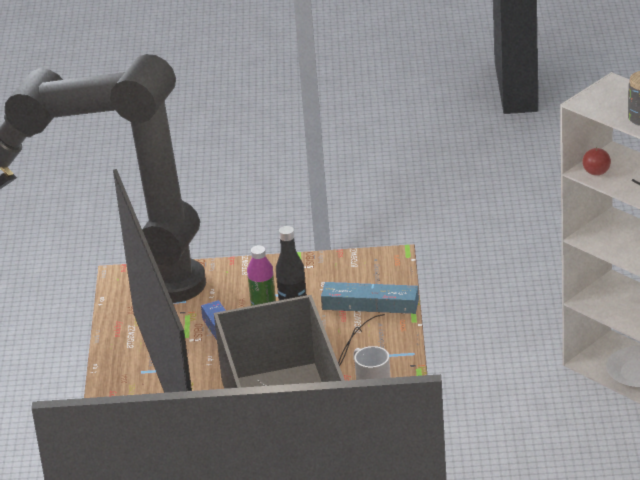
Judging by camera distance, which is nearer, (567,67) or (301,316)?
(301,316)

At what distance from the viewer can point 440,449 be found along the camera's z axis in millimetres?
3952

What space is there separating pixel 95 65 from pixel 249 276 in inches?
111.07

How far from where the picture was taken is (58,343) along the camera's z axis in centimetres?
605.6

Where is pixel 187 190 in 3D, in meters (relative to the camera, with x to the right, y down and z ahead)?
(-0.397, -0.148, 6.651)

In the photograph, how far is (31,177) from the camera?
22.220 feet

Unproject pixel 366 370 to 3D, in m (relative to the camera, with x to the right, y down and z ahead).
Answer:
(0.092, 0.257, 4.373)

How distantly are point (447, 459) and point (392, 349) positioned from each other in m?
1.041

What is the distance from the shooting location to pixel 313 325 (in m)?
4.454

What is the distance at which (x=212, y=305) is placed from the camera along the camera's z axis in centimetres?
467.1

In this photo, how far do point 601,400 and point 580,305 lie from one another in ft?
0.817

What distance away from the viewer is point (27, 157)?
687.1 cm

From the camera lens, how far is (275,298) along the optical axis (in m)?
4.686

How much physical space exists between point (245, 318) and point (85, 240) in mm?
2102

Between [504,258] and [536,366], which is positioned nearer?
[536,366]

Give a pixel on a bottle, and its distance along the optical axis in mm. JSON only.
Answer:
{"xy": [260, 277], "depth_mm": 4629}

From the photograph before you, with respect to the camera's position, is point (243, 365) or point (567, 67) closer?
point (243, 365)

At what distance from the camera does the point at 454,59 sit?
23.594ft
